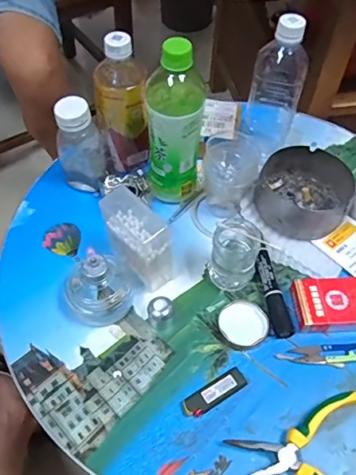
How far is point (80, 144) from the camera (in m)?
0.54
